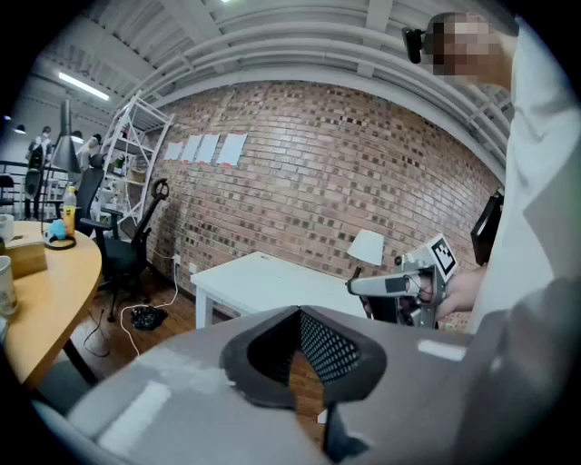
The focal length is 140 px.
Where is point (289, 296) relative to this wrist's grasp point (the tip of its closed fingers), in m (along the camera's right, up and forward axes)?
(-0.032, -0.179, 0.397)

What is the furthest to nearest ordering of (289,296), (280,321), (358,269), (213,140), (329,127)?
1. (213,140)
2. (329,127)
3. (358,269)
4. (289,296)
5. (280,321)

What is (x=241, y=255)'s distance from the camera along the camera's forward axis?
1.03 meters

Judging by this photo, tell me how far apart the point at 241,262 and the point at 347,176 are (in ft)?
2.91

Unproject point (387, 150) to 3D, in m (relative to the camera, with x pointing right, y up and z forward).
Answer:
(0.706, 0.669, 0.834)

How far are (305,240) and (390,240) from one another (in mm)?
616

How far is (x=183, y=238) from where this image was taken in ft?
3.68

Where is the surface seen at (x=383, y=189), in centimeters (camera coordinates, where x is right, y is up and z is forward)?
(63.3, 34.3, 85.7)

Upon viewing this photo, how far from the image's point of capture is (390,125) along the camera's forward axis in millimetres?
813

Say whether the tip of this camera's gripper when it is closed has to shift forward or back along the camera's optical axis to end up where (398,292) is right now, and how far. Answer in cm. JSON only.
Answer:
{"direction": "forward", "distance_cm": 4.6}

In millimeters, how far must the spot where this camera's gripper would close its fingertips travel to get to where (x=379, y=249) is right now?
759

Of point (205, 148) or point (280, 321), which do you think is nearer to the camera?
point (280, 321)

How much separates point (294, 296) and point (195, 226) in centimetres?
112.8

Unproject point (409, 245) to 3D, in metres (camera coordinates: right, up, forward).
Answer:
(0.846, -0.064, 0.840)

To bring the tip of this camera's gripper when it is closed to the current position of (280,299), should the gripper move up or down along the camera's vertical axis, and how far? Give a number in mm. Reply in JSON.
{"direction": "down", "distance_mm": 173}

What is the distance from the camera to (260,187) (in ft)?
3.24

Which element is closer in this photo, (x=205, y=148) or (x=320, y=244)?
(x=320, y=244)

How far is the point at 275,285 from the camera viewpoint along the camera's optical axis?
1.863 ft

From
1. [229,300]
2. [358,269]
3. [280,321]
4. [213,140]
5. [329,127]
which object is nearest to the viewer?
[280,321]

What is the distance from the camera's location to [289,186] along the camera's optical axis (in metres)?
0.96

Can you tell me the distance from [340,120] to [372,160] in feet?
1.39

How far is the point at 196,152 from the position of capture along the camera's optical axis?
1.07 metres

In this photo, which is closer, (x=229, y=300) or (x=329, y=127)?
(x=229, y=300)

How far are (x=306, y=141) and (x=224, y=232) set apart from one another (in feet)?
3.18

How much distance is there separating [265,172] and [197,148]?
86.7 cm

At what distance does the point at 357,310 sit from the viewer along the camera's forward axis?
52.4 cm

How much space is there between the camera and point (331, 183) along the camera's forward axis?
0.91 metres
